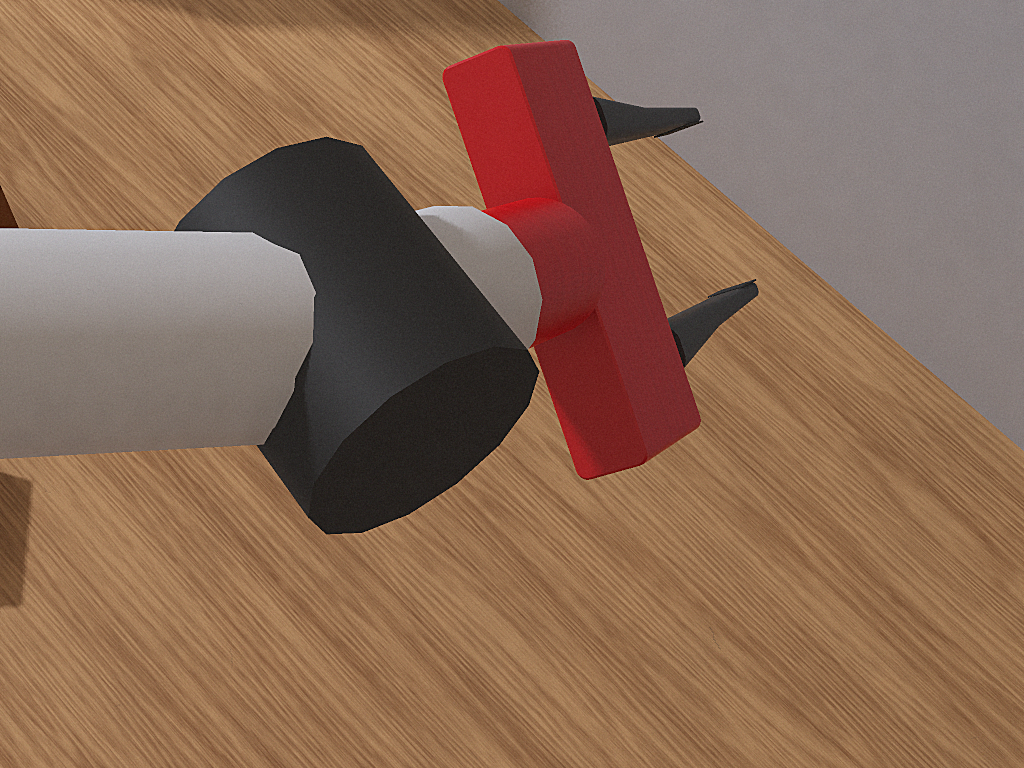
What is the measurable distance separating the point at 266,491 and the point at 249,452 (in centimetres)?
2.6

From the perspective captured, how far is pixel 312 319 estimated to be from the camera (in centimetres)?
48.4

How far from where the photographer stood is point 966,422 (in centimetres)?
104.8

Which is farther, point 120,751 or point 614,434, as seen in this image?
point 120,751

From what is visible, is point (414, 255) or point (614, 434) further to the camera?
point (614, 434)

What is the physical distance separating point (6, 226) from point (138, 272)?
0.616 meters

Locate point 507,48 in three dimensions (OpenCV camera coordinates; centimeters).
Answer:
(-0.1, -11.0, 63.3)

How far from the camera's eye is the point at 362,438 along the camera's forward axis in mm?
480

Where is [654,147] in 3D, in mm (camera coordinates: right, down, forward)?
(84, -139, 1135)

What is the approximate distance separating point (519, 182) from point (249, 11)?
591 millimetres

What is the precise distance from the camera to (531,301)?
22.24 inches

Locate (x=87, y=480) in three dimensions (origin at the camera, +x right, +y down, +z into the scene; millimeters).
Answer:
(-228, 52, 1036)

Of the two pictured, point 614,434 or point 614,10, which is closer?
point 614,434

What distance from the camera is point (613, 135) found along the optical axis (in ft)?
2.295

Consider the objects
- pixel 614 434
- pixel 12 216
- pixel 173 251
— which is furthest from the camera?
pixel 12 216

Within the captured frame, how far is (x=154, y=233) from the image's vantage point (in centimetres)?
47.8

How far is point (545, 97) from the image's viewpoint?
0.647 metres

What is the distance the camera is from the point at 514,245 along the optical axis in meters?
0.567

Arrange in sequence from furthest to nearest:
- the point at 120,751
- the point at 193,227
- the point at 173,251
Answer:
1. the point at 120,751
2. the point at 193,227
3. the point at 173,251

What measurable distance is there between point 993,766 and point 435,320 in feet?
1.897

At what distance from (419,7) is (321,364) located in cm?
74.0

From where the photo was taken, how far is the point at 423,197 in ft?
3.673

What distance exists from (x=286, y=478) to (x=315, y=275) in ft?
0.175
